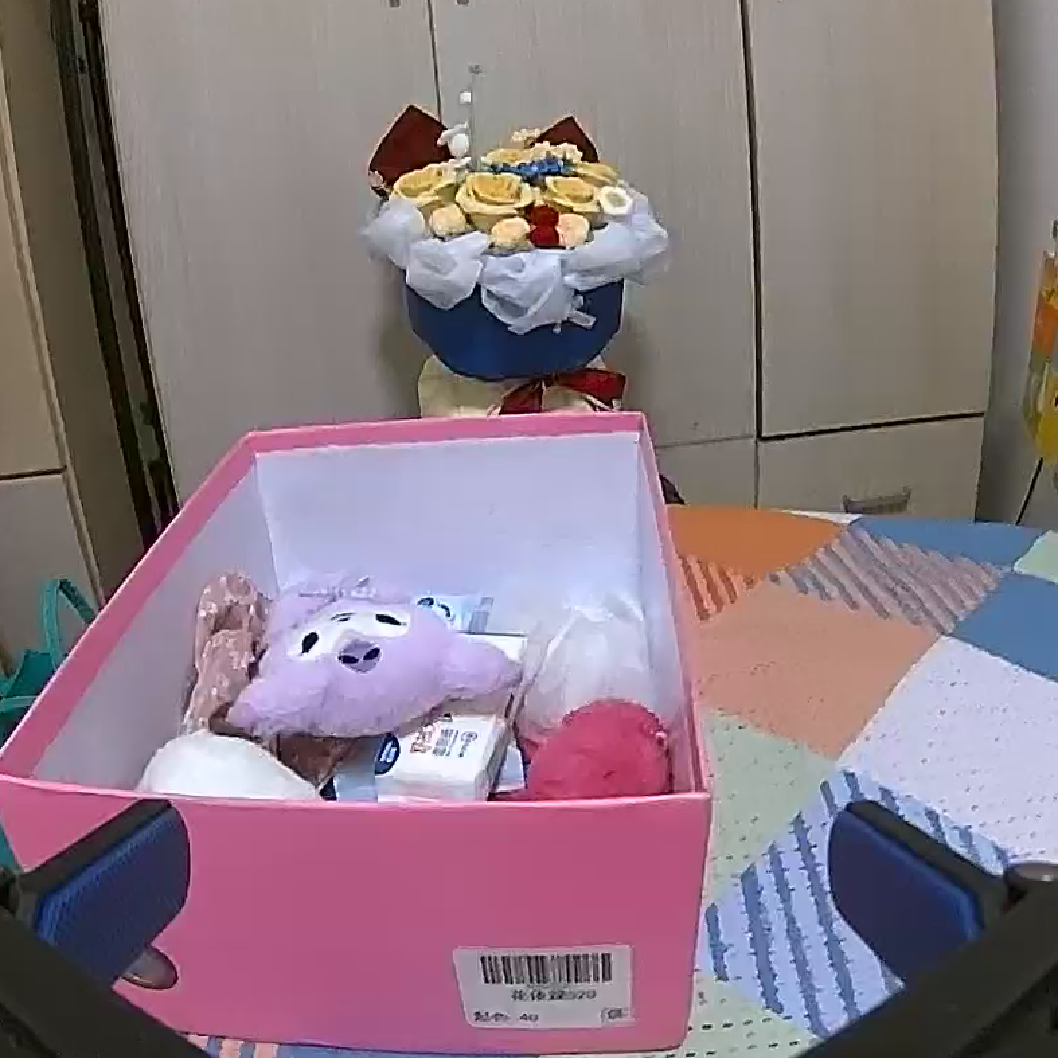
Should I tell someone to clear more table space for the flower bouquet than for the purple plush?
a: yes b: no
a
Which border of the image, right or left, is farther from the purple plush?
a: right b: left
a
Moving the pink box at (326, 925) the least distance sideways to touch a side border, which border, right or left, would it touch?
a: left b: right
a
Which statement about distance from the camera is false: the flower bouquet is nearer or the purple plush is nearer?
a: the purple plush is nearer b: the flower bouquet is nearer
b
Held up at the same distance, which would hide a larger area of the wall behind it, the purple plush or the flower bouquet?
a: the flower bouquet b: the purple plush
a
